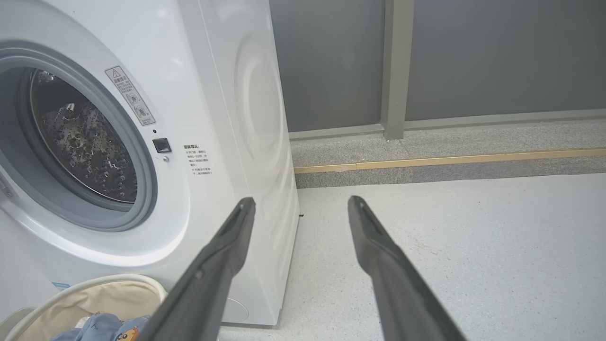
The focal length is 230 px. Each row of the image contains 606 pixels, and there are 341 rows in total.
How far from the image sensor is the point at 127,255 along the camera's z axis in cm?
50.9

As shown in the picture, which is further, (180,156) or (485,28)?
(485,28)

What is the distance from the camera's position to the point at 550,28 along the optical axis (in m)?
1.005

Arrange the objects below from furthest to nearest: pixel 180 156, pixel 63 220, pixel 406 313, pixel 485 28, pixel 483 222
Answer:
pixel 485 28 → pixel 483 222 → pixel 63 220 → pixel 180 156 → pixel 406 313

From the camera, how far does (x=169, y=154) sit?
1.194 feet

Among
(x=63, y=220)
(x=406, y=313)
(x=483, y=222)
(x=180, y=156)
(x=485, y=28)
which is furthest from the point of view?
(x=485, y=28)

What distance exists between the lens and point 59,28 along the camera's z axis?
0.927ft

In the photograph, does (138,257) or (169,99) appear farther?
(138,257)

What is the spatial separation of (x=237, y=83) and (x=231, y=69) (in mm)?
26

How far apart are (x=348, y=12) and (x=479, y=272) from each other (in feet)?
3.746

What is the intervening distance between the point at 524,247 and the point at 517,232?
0.223 ft

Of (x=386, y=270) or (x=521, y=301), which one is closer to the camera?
(x=386, y=270)

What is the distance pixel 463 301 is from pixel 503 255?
0.236m

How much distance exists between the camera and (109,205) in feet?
1.616

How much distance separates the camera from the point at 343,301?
0.630 metres

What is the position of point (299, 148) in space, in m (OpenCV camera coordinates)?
(-0.021, -0.214, 1.252)

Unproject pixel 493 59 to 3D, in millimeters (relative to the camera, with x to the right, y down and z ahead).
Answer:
(921, -626, 1095)

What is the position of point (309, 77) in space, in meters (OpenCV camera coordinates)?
(0.028, -0.563, 1.183)

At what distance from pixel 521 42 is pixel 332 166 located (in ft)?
3.543

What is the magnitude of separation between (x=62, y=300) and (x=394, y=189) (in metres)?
1.117

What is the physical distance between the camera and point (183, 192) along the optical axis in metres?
0.392

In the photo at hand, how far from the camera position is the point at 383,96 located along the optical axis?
3.906 ft

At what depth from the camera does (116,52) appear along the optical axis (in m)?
0.277
